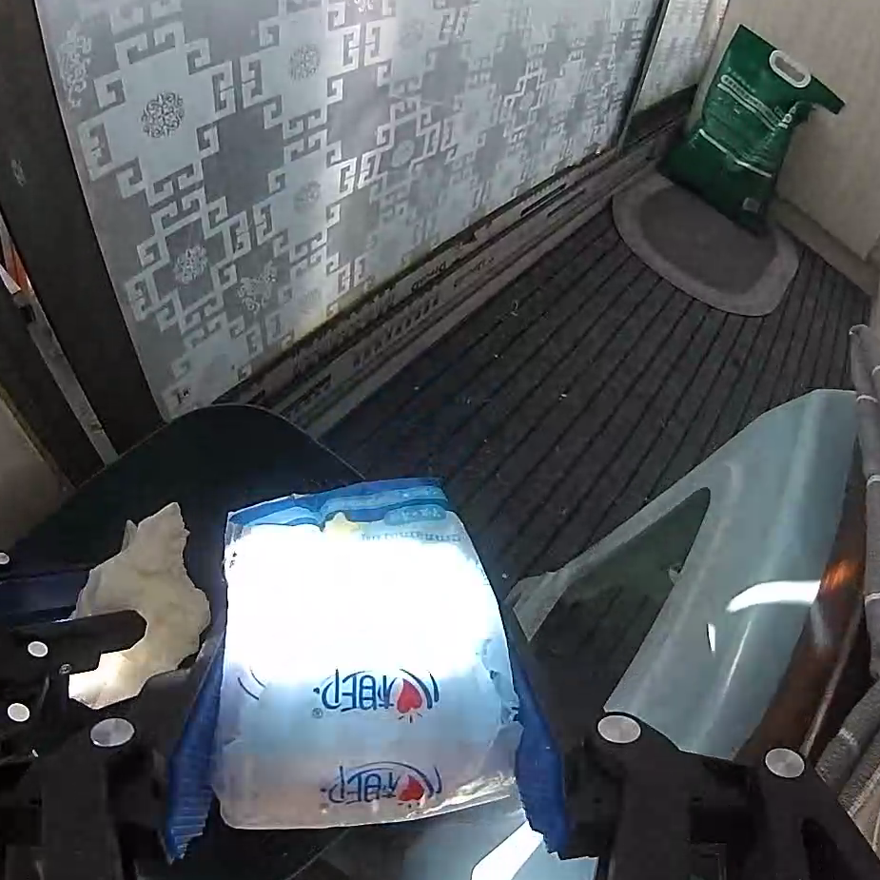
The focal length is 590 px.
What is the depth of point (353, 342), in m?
0.609
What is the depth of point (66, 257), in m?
0.286
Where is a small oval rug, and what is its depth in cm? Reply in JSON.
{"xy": [737, 269], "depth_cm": 90.8}
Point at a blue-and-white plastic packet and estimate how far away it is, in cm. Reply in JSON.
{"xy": [367, 703], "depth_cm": 9.1}
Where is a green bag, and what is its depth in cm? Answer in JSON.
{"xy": [764, 93], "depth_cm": 80.4}
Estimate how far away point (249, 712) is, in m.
0.091
